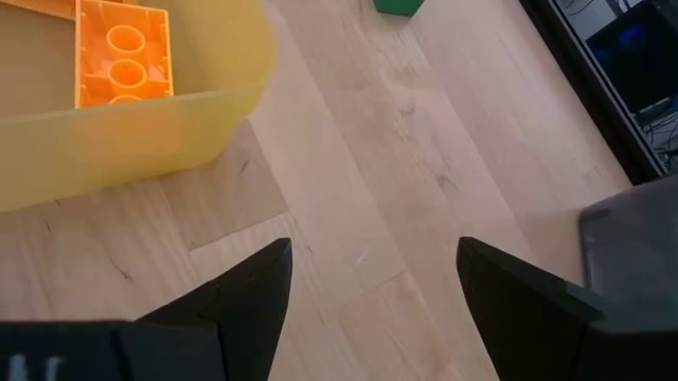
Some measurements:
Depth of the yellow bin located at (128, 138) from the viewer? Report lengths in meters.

0.096

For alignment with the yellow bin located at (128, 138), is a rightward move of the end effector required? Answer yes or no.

No

